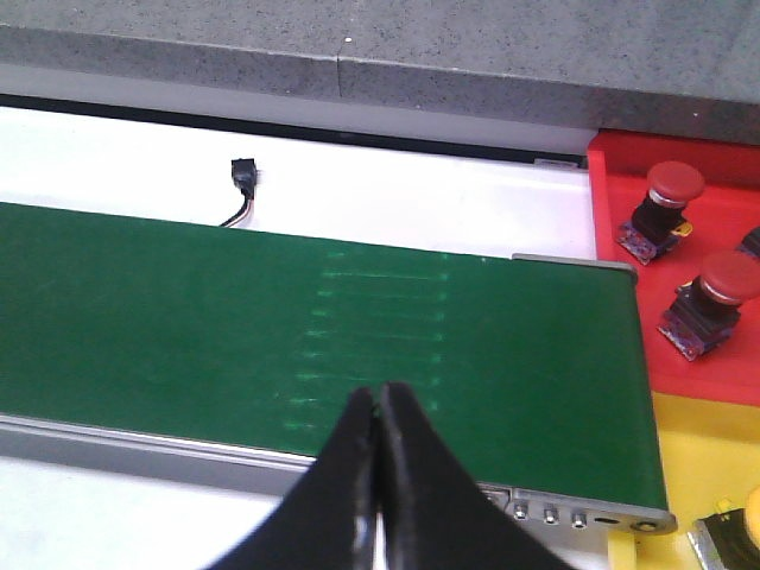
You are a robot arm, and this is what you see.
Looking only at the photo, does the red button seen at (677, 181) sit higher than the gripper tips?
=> Yes.
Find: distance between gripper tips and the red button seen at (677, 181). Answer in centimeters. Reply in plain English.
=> The red button seen at (677, 181) is 37.0 cm away.
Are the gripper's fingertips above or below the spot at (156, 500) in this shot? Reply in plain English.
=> The gripper's fingertips appear above the spot at (156, 500) in the shot.
